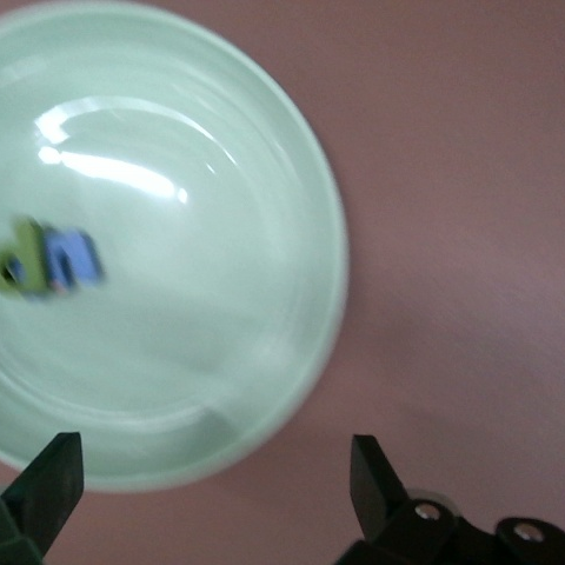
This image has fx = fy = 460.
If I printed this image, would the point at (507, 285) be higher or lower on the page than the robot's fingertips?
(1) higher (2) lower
(1)
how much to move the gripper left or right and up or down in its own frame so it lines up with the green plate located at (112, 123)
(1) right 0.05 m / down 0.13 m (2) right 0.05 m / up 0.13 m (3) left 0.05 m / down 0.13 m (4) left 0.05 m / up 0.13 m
(4)
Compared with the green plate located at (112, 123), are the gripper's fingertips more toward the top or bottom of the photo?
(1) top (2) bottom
(2)
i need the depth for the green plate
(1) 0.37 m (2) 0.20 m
(2)
